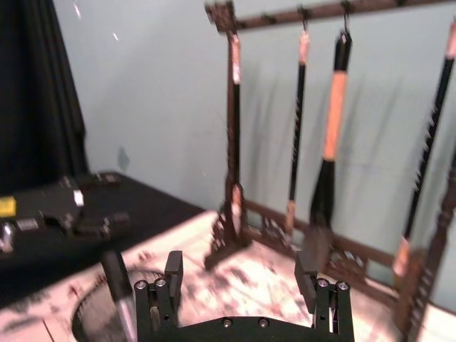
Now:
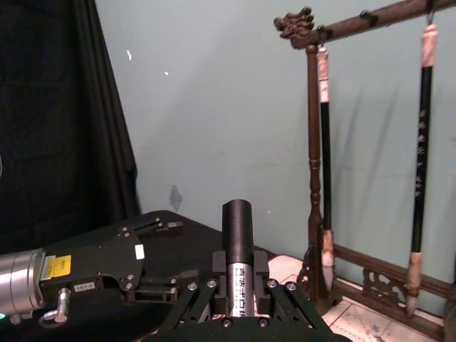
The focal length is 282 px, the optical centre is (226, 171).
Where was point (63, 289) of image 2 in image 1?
[7, 223]
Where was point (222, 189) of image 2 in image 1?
[165, 152]
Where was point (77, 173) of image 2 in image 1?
[21, 130]
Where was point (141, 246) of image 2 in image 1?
[80, 193]
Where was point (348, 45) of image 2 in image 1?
[270, 34]
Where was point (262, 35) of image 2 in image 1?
[204, 13]
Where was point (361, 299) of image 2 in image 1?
[261, 240]
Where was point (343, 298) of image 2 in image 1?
[252, 241]
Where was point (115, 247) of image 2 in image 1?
[57, 194]
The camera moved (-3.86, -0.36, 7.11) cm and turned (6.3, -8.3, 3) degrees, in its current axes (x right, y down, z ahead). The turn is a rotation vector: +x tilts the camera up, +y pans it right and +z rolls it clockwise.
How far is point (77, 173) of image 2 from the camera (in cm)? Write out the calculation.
Same point in image 1: (21, 130)
Lens distortion: small
With the camera's turn undone = (21, 130) rotated by (-6.3, 8.3, -3) degrees = (78, 172)
Shift in x = 78 - 77 = 1 px, too small to triangulate
Estimated depth ≈ 85.7 cm
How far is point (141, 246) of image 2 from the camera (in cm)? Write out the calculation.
Same point in image 1: (80, 193)
Lens distortion: small
With the camera's turn undone = (80, 193) rotated by (-6.3, 8.3, -3) degrees = (129, 229)
Shift in y = 229 - 246 = -17 px
Pixels from centre = 229 - 171 = 58 px
Depth = (focal length · move down - pixels from centre · move ahead) / shift = (282 · (-0.36) - 58 · 7.11) / (-17) = (-101.52 - 412.38) / (-17) = -513.9 / (-17) = 30.2 cm
